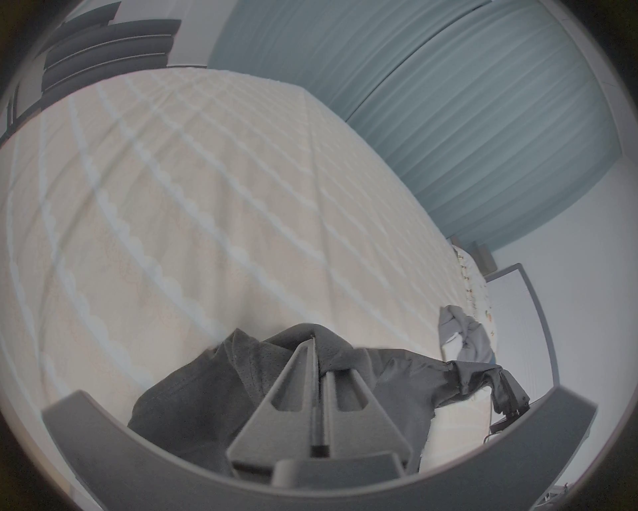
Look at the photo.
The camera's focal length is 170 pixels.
Q: Given the surface at 412,224 and the surface at 200,157, return the one farther from the camera.
a. the surface at 200,157
b. the surface at 412,224
A: b. the surface at 412,224
Q: Give me the range from the camera to the surface at 194,277.
a. 9.3 centimetres
b. 14.3 centimetres
A: b. 14.3 centimetres
Q: What is the depth value of the surface at 288,299?
a. 69.7 centimetres
b. 19.3 centimetres
c. 132.5 centimetres
d. 36.6 centimetres
A: b. 19.3 centimetres
Q: Given the surface at 438,189 and the surface at 235,244, return the one farther from the camera.
a. the surface at 235,244
b. the surface at 438,189
A: b. the surface at 438,189
Q: What depth does the camera see the surface at 213,311 at?
a. 19.8 centimetres
b. 27.9 centimetres
c. 39.2 centimetres
d. 14.1 centimetres
A: d. 14.1 centimetres
